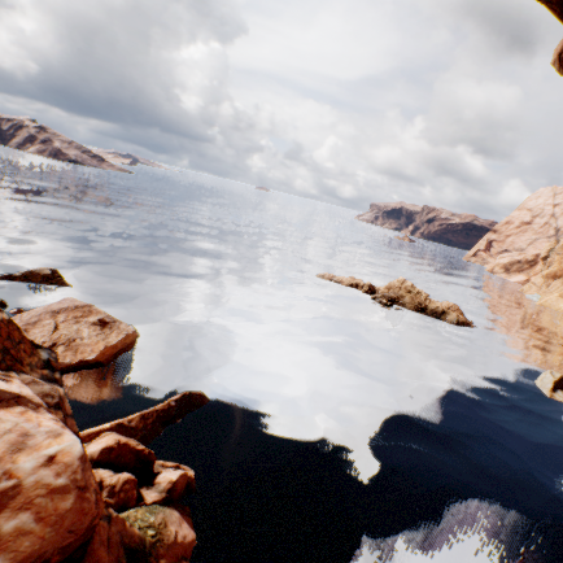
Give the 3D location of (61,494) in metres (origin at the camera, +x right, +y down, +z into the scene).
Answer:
(-2.53, 2.52, 5.12)

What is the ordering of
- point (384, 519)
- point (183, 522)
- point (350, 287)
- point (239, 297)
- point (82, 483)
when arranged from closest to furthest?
point (82, 483)
point (183, 522)
point (384, 519)
point (239, 297)
point (350, 287)

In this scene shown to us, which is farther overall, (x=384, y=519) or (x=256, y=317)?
(x=256, y=317)

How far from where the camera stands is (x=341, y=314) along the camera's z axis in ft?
109

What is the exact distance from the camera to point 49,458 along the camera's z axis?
17.4 ft

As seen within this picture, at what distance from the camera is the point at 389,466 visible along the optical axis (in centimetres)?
1450

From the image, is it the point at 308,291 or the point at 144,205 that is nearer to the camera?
the point at 308,291

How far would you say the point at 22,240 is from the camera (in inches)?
1404

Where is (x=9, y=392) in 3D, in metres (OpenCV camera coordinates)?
(-3.47, 1.46, 5.83)

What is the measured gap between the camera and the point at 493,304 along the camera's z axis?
53.7 meters

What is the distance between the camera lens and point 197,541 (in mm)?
10350

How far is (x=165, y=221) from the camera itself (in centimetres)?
6317

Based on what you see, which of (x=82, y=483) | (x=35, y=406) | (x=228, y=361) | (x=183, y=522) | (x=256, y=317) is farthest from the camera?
(x=256, y=317)

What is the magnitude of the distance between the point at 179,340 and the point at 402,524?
14.3 m

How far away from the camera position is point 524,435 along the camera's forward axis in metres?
18.5

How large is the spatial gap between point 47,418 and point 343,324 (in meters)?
26.0

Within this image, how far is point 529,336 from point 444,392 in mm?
23910

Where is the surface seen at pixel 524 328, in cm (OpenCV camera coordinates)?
(2680, 524, 4232)

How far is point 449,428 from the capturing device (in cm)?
1794

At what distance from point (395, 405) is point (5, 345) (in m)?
16.7

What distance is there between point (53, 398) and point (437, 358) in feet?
83.0

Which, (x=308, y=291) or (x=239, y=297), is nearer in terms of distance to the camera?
(x=239, y=297)

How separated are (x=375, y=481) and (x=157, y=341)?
42.2 feet
